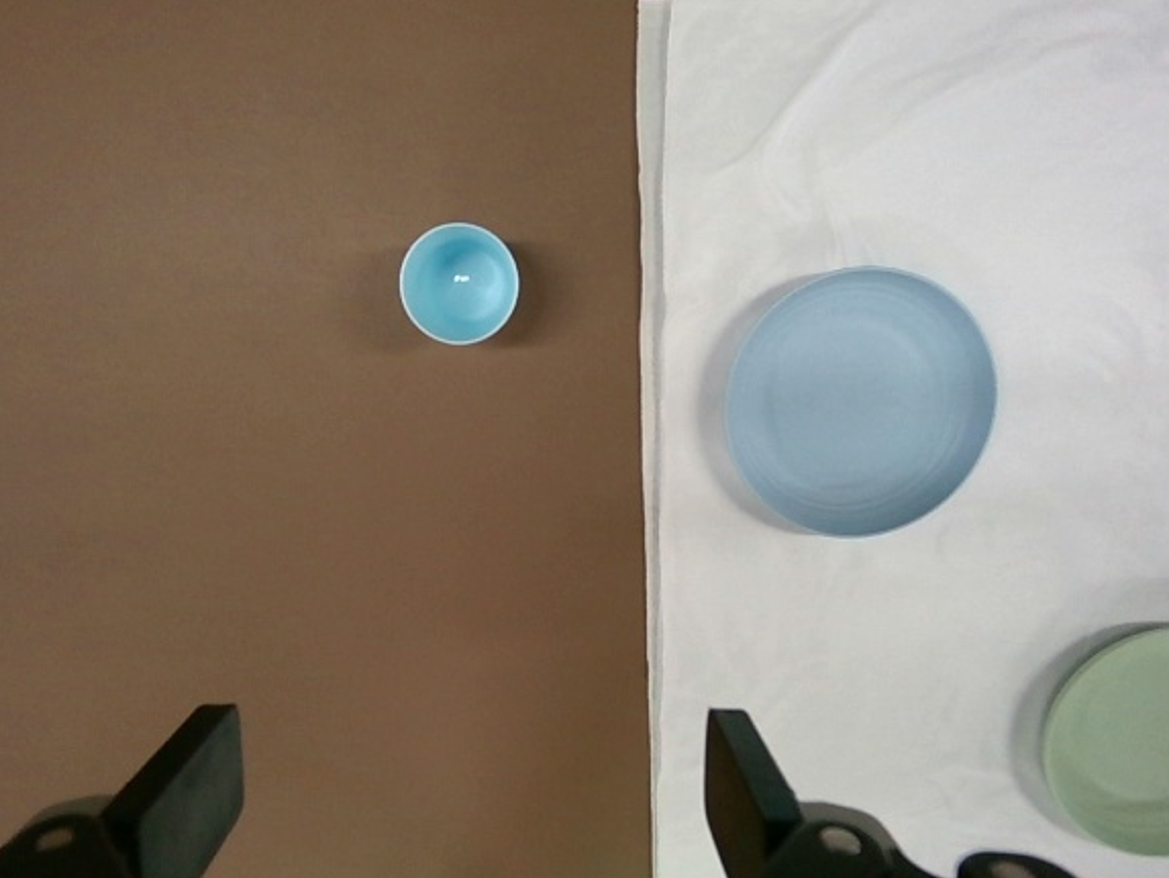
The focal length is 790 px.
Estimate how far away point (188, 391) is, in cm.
61.0
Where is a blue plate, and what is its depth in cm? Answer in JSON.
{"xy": [861, 399], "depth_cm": 59.1}
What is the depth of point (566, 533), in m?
0.624
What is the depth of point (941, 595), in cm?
62.4
